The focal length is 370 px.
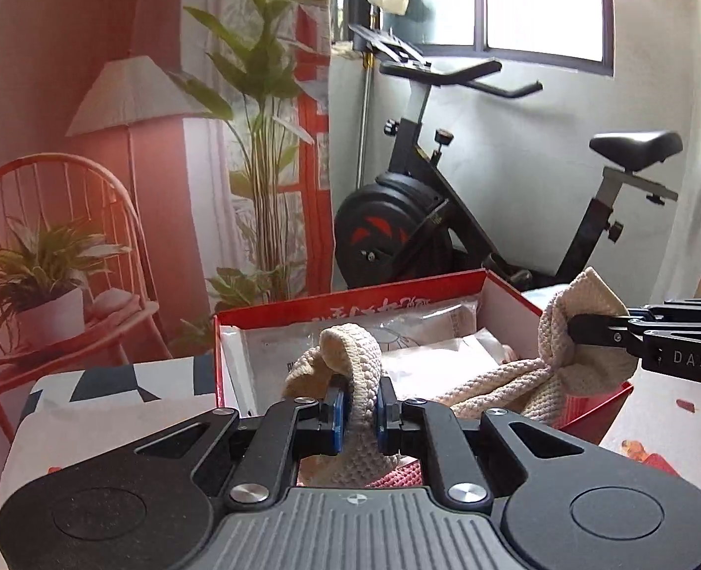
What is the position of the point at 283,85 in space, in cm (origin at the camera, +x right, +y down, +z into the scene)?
(-13.7, -40.4, 66.4)

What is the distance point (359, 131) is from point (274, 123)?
0.635 m

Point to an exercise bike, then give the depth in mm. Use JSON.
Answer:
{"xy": [415, 220], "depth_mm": 984}

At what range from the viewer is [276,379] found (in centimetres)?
29.9

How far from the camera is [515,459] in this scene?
0.066 metres

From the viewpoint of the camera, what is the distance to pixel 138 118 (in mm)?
485

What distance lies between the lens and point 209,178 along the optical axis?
627 mm

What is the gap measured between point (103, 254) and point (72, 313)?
115 millimetres

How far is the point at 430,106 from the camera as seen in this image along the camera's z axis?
1110 millimetres

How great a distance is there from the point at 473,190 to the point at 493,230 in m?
0.148

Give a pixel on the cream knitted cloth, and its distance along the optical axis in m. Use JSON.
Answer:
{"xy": [504, 378], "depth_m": 0.161}

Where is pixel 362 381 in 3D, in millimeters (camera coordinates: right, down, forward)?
(4, 34, 130)

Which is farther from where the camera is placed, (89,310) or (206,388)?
(89,310)

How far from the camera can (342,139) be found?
120.8 centimetres

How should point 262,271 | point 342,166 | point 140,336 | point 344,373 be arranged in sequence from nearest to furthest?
1. point 344,373
2. point 140,336
3. point 262,271
4. point 342,166

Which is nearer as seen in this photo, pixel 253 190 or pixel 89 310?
pixel 89 310

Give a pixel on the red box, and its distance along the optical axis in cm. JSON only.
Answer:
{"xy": [509, 294], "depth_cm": 34.4}

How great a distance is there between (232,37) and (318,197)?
417 mm

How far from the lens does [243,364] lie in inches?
11.77

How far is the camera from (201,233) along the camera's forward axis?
65.4 centimetres
